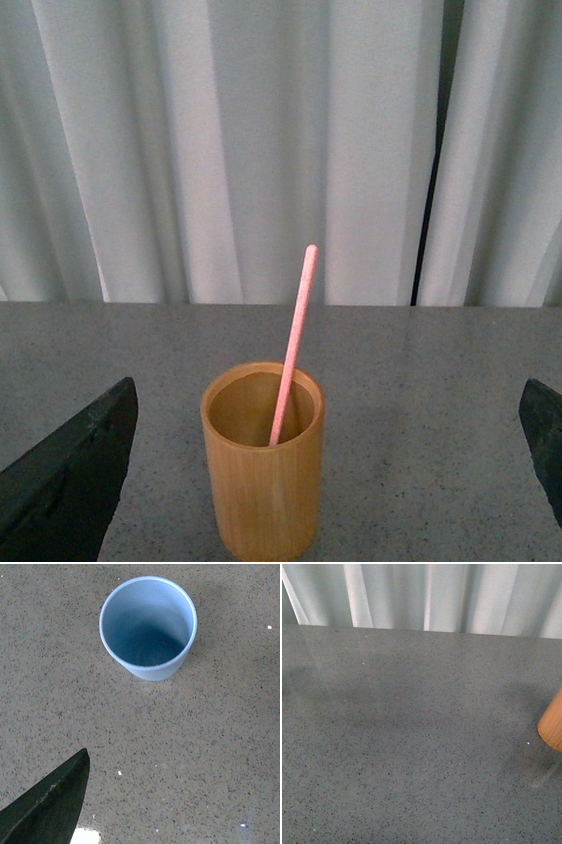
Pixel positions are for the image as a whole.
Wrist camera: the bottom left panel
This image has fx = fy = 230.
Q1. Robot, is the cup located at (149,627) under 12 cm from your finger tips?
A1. no

